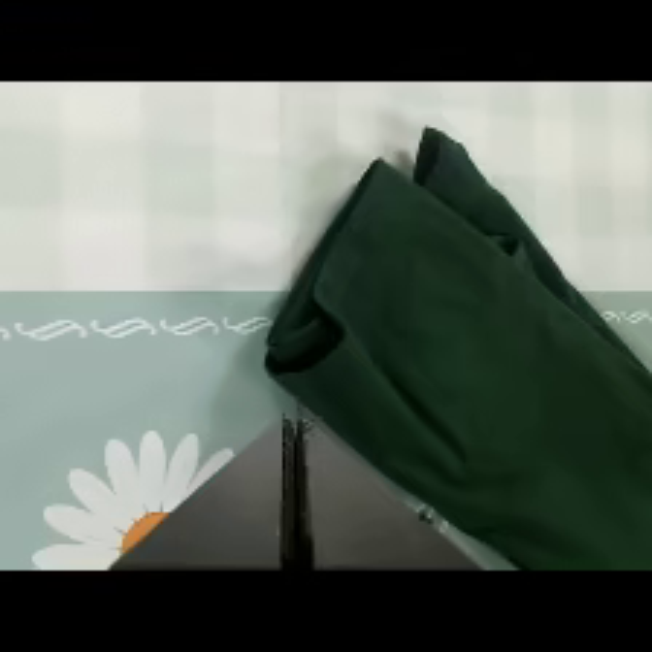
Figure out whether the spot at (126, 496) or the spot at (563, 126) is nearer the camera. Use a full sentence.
For the spot at (563, 126) versus the spot at (126, 496), closer to the camera is the spot at (126, 496).
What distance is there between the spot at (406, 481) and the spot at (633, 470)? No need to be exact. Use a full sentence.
The distance of the spot at (406, 481) from the spot at (633, 470) is about 6 inches.
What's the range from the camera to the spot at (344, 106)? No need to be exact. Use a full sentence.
The distance from the camera to the spot at (344, 106) comes out to 16 inches.
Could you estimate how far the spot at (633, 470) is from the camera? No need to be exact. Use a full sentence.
The depth of the spot at (633, 470) is 18 inches.
